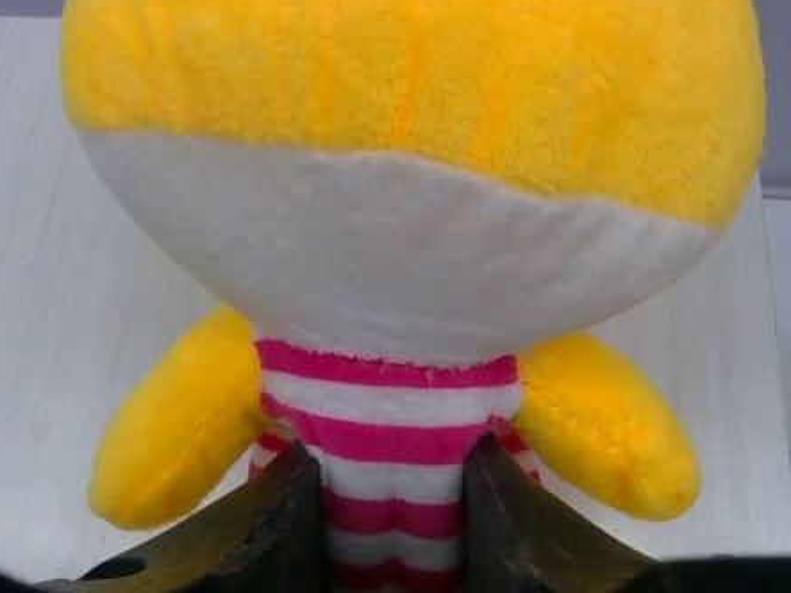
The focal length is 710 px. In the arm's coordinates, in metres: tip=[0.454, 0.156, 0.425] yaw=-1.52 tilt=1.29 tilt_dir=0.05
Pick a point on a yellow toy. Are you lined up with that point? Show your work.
Yellow toy: pixel (411, 141)
Where the gripper would land if lowered straight down: (398, 431)
Offset right in the picture ≈ 0.007 m
Offset up in the picture ≈ 0.014 m
Picture right, in the arm's axes = (cos(yaw), sin(yaw)) = (cos(-1.52), sin(-1.52)) = (0.051, -0.999)
Picture up, in the arm's axes = (-sin(yaw), cos(yaw)) = (0.999, 0.051)
Move = offset right × picture right + offset up × picture up = 0.007 × (0.051, -0.999) + 0.014 × (0.999, 0.051) = (0.014, -0.006) m
New position = tip + move = (0.454, 0.156) + (0.014, -0.006) = (0.468, 0.150) m
Length of the move = √(0.014² + (-0.006)²) = 0.015 m
Lined up (within 0.02 m)? 0.015 < 0.02, so yes
